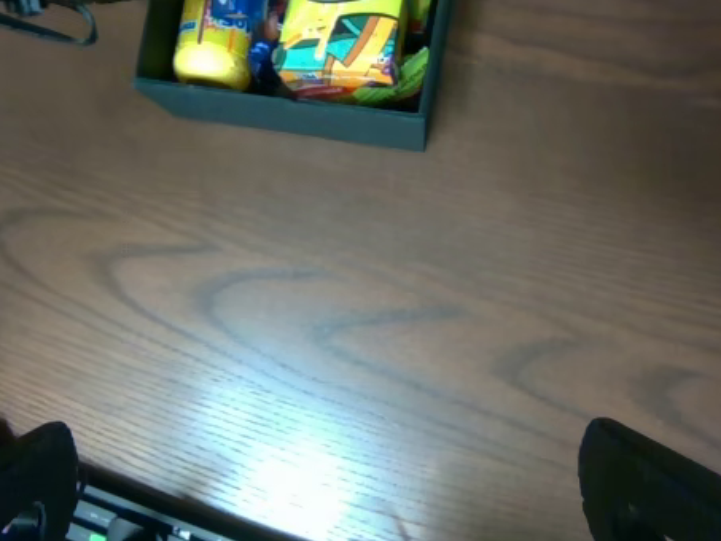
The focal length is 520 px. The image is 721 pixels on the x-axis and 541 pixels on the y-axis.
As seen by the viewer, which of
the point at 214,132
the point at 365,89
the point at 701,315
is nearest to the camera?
the point at 365,89

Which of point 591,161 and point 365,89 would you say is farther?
point 591,161

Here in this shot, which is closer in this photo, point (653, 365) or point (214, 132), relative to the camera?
point (653, 365)

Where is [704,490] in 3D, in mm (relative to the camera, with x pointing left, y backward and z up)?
(-44, -69, -28)

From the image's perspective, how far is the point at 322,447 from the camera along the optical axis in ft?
1.282

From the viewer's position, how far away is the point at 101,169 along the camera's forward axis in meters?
0.419

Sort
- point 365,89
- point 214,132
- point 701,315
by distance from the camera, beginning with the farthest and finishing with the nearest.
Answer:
point 214,132, point 701,315, point 365,89

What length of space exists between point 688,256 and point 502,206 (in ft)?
0.421

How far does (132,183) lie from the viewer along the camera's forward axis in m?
0.416

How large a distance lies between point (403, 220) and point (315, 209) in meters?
0.068

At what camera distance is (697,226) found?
0.370 metres

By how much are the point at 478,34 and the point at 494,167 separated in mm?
102

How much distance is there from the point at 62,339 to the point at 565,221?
1.345ft

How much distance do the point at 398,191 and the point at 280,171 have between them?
0.307 ft

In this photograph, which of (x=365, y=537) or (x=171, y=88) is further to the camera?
(x=365, y=537)

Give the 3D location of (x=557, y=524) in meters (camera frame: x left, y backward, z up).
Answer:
(-0.138, -0.371, -0.178)

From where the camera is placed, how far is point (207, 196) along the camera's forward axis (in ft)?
1.340

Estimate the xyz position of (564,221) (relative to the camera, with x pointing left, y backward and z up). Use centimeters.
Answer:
(-14.4, -38.0, 3.5)

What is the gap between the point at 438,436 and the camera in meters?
0.382

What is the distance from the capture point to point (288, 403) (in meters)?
0.395

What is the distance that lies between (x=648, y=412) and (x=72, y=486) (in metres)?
0.378

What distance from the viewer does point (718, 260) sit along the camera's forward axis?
0.368 m

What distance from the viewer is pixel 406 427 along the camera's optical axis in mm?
385
